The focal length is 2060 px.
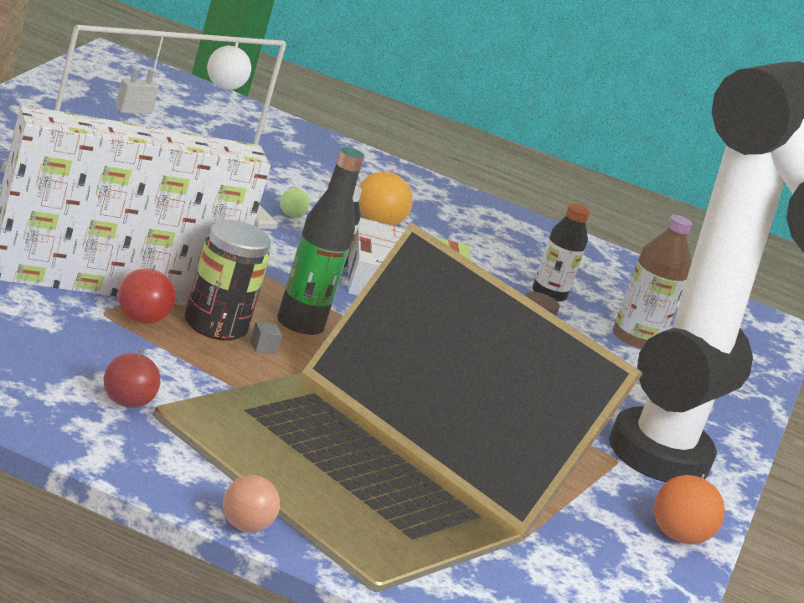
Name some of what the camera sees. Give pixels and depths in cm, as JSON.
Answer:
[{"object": "box", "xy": [117, 200], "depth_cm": 238.2}, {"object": "ball", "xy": [229, 67], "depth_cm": 265.3}]

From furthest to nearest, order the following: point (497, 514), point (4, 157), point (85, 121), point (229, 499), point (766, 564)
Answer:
point (766, 564) → point (4, 157) → point (85, 121) → point (497, 514) → point (229, 499)

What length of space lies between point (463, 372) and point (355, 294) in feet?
1.249

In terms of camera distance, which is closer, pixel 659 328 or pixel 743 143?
pixel 743 143

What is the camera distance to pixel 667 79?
5.250 metres

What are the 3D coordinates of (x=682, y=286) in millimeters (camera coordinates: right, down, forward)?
(372, -19, 2731)

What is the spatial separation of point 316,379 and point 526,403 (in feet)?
0.869

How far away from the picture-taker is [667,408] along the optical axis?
7.869ft

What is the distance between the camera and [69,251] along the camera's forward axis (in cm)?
239.7

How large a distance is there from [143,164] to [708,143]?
3.123 m

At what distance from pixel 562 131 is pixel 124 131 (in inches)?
121.37

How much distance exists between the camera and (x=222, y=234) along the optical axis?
2.379 meters

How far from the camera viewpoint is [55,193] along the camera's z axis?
2357 mm

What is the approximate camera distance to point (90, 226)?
2389 mm

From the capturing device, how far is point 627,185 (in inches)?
210.49

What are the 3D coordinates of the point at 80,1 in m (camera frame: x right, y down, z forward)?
(-0.838, -0.784, 5.391)

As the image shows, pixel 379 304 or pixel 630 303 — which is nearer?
pixel 379 304

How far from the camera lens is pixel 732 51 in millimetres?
5190
